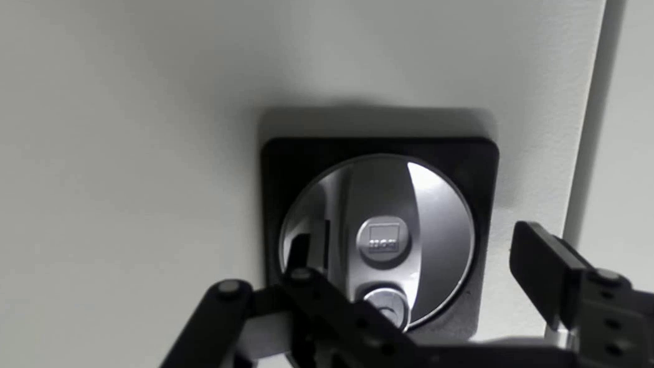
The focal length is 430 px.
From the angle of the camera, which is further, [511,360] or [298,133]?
[298,133]

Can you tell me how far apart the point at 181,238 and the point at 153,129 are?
42 mm

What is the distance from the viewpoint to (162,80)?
5.65 inches

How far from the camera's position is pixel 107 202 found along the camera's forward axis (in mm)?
155

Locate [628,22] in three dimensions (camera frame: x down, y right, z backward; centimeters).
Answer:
(-5.6, 10.5, -14.7)

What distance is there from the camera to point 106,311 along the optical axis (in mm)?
168

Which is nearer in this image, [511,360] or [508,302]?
[511,360]

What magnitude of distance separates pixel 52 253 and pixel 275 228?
8.3 cm

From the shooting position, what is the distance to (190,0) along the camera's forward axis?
13.7 centimetres

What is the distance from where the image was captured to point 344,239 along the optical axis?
150 millimetres

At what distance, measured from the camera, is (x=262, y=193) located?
154mm

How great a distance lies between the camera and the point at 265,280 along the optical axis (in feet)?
0.55

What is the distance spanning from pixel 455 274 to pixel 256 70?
107 mm

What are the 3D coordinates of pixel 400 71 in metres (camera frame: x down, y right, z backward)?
(-0.039, 0.025, -0.146)

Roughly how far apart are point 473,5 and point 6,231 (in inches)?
7.16

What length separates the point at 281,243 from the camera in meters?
0.16

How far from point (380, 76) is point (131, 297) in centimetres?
12.6

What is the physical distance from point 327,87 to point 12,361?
16.6 cm

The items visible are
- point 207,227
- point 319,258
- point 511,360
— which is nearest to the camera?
point 511,360

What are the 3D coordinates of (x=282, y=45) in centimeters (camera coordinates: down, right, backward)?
(-4.6, -1.5, -14.2)

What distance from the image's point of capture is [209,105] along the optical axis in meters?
0.15

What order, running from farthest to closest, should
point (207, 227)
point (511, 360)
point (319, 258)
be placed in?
point (207, 227) → point (319, 258) → point (511, 360)

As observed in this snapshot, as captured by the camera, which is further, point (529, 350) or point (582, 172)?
point (582, 172)
